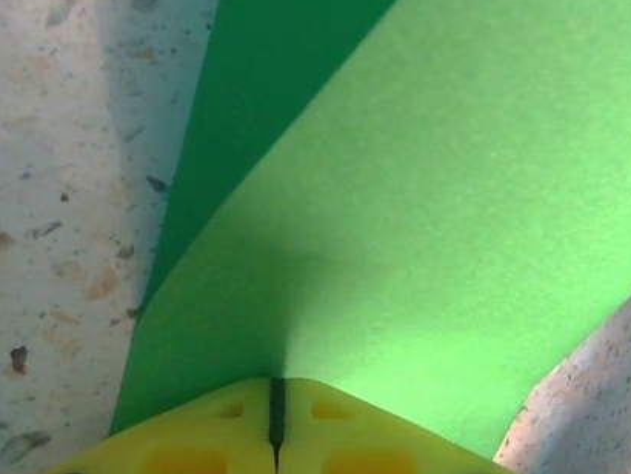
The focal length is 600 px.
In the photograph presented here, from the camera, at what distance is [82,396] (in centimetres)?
7.5

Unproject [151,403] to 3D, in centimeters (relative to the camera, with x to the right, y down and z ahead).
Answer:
(-2.2, 2.2, 8.1)

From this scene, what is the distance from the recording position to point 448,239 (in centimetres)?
9.6

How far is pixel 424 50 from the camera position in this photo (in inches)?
2.95

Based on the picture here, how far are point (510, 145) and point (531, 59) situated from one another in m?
0.013

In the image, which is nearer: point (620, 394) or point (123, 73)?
point (123, 73)

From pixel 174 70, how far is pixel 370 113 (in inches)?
0.99

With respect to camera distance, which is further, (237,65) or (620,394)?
(620,394)

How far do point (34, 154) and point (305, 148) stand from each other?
3.2cm

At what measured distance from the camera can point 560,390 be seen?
0.543 ft

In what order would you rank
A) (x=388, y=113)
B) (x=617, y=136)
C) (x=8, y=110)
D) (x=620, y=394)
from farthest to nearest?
(x=620, y=394) > (x=617, y=136) > (x=388, y=113) > (x=8, y=110)

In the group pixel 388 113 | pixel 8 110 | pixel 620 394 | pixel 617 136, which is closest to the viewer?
pixel 8 110

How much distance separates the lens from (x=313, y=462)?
0.068 metres

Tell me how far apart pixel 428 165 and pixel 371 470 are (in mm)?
41

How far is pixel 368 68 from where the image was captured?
0.073m

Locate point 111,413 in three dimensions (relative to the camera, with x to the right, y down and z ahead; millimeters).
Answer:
(-27, 23, 78)

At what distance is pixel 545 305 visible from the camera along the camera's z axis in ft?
0.402

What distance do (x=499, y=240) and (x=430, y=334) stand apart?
0.020 m

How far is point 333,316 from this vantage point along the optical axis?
92 mm

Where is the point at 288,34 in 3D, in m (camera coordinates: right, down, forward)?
(-0.003, -0.023, 0.068)

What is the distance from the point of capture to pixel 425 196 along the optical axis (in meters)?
0.088

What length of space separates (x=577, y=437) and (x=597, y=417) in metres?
0.010
